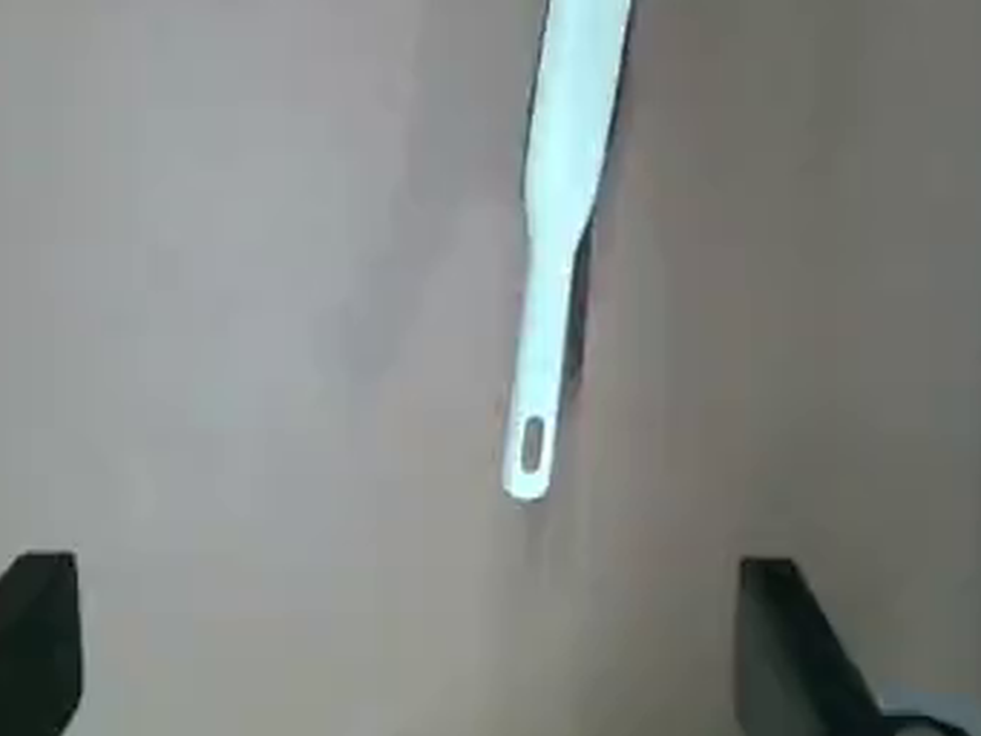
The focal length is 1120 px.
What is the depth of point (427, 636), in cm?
66.5
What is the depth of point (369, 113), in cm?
59.5
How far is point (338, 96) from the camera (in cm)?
59.3
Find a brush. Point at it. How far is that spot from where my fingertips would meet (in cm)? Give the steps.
Where the fingertips would meet: at (414, 576), depth ≈ 15.6 cm
Brush: at (559, 199), depth ≈ 55.2 cm
Forward = object depth − fingertip depth = 55.2 − 15.6 = 39.6 cm
Right of the fingertips ≈ 5.0 cm
Down from the fingertips ≈ -5.8 cm
Straight-line distance = √(forward² + right² + down²) = √(39.6² + 5.0² + (-5.8)²) = 40.3 cm
